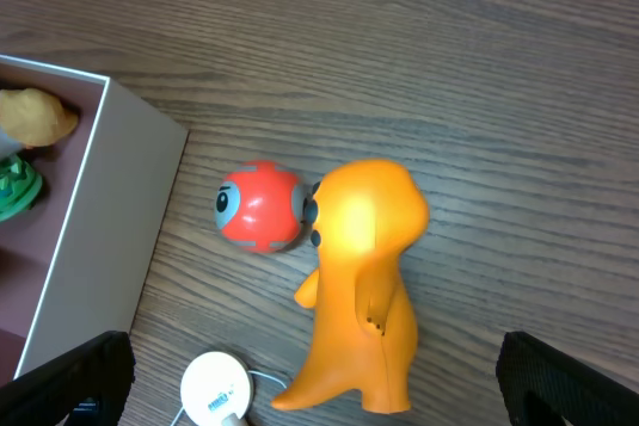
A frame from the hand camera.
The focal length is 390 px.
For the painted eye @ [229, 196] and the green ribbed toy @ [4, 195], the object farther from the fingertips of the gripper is the green ribbed toy.
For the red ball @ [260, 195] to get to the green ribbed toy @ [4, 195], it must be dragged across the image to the left.
